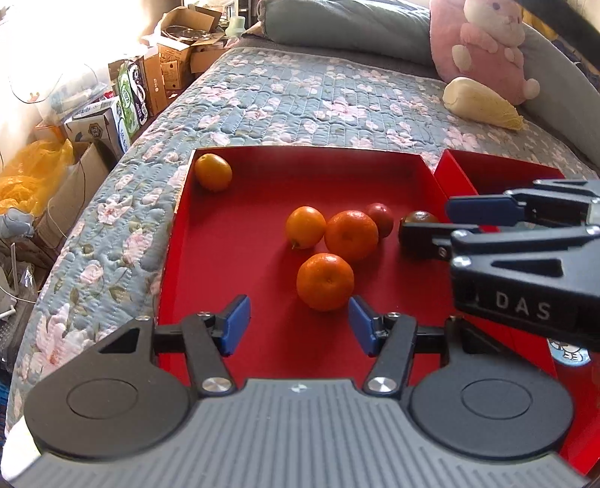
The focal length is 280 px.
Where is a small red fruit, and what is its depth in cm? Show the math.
Pixel: (380, 212)
Edges: (373, 203), (390, 233)
Span in the image = √((390 − 373)² + (233 − 203)²) = 34 px
Real span ≈ 2.9 cm
Depth = focal length × real span / span in the image = 280 × 2.9 / 34 = 23.9 cm
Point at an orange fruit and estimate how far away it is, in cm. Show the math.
Pixel: (326, 278)
Edges: (325, 253), (325, 311)
Span in the image = 311 − 253 = 58 px
Real span ≈ 3.8 cm
Depth = focal length × real span / span in the image = 280 × 3.8 / 58 = 18.3 cm
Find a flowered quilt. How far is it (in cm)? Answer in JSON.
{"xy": [257, 95], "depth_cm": 38.9}
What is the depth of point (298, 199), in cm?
25.7
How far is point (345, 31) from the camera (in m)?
0.556
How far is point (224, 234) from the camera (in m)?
0.223
